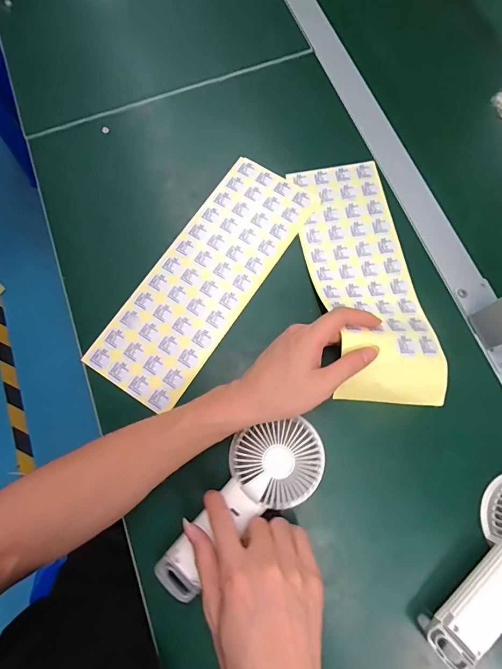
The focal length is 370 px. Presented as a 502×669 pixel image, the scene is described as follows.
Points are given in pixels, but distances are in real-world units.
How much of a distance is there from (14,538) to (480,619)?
376 millimetres

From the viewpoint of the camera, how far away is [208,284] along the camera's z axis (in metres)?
0.404

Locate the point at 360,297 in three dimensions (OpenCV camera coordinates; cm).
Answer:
(11.7, -3.9, 38.9)

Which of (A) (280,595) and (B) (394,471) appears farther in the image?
(B) (394,471)

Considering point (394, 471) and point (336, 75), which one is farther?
point (336, 75)

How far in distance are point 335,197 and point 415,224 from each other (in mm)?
96

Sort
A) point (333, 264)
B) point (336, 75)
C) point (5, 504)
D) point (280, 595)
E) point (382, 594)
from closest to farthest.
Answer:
point (280, 595) → point (5, 504) → point (382, 594) → point (333, 264) → point (336, 75)

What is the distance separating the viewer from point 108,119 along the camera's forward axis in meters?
0.482

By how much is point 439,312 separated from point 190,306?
267 millimetres

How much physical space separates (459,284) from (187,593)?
1.326ft

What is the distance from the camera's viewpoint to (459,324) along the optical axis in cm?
38.4

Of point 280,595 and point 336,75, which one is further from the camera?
point 336,75

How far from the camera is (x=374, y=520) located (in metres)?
0.341

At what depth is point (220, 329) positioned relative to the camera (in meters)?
0.393

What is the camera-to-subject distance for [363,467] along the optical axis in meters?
0.352

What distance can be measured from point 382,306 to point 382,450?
14.7 centimetres

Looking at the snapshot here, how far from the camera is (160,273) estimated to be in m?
0.412

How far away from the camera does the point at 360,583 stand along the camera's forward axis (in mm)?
329

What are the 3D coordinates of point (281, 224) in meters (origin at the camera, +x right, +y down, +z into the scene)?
(0.036, -0.128, 0.425)

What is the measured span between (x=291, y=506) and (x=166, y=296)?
0.806ft

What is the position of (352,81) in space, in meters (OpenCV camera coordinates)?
(0.129, -0.324, 0.467)

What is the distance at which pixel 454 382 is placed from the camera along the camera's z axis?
367 mm

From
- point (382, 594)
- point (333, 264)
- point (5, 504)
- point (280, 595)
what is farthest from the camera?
point (333, 264)
